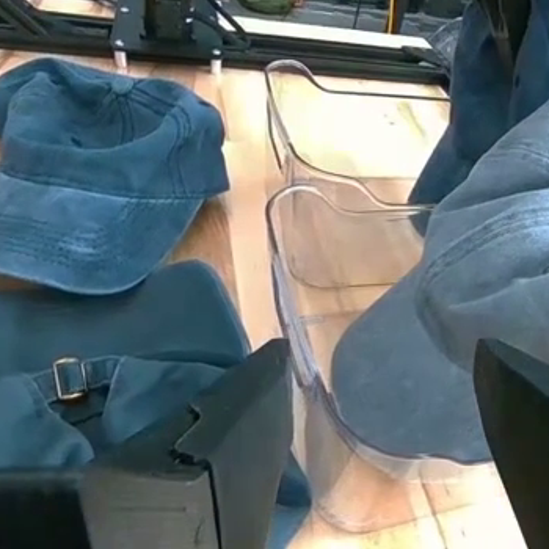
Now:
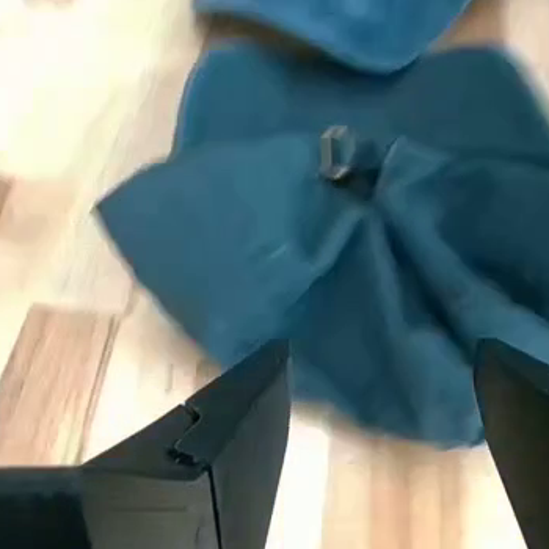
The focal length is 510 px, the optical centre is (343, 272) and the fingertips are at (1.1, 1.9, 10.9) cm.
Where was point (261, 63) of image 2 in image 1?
out of view
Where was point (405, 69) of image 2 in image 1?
[136, 288]
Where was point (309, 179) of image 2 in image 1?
[30, 415]
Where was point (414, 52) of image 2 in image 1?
[142, 272]
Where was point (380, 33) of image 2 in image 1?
[108, 264]
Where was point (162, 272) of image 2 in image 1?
out of view
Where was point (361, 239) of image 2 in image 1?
[75, 458]
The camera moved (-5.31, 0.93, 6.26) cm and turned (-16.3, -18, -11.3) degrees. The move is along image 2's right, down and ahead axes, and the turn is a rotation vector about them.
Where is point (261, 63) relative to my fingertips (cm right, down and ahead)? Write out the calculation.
Match in image 1: out of view, so can't triangulate
Depth ~ 26.6 cm
Right of the camera = (x - centre x) * depth / focal length = (261 - 343) * 26.6 / 510 = -4.3 cm
Down from the camera = (y - centre y) * depth / focal length = (63 - 272) * 26.6 / 510 = -10.9 cm
Offset = (right, down, depth) - fingertips = (-4.3, -10.9, 26.6) - (1.1, 1.9, 10.9) = (-5.4, -12.8, 15.7) cm
If I closed now, would that point be between the fingertips? no
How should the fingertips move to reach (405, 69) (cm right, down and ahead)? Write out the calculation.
Match in image 1: (136, 288)
Lens distortion: small
With the camera's turn undone = (136, 288) rotated by (16.3, 18, 11.3) degrees = (317, 119)
Shift in x = 317 - 405 = -88 px
Pixels from centre = 317 - 343 = -26 px
Depth = (focal length * move right - pixels from centre * move ahead) / shift = (510 * (-5.31) - (-26) * 6.26) / (-88) = (-2708.1 - (-162.76)) / (-88) = -2545.34 / (-88) = 28.9 cm
Right of the camera = (x - centre x) * depth / focal length = (405 - 343) * 28.9 / 510 = 3.5 cm
Down from the camera = (y - centre y) * depth / focal length = (69 - 272) * 28.9 / 510 = -11.5 cm
Offset = (right, down, depth) - fingertips = (3.5, -11.5, 28.9) - (1.1, 1.9, 10.9) = (2.4, -13.4, 18.0) cm
If I closed now, would that point be between the fingertips? no
